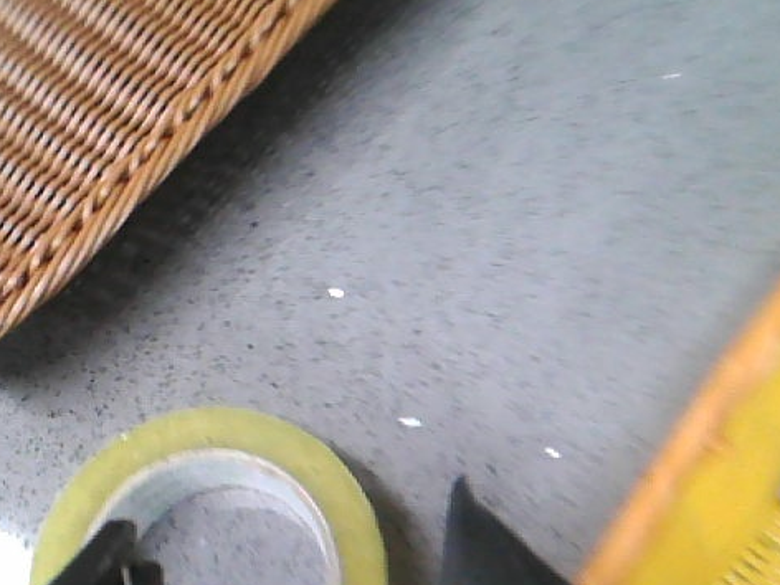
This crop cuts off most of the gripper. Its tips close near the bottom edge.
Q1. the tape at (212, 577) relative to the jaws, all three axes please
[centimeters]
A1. left 2.9 centimeters, down 11.0 centimeters, forward 15.0 centimeters

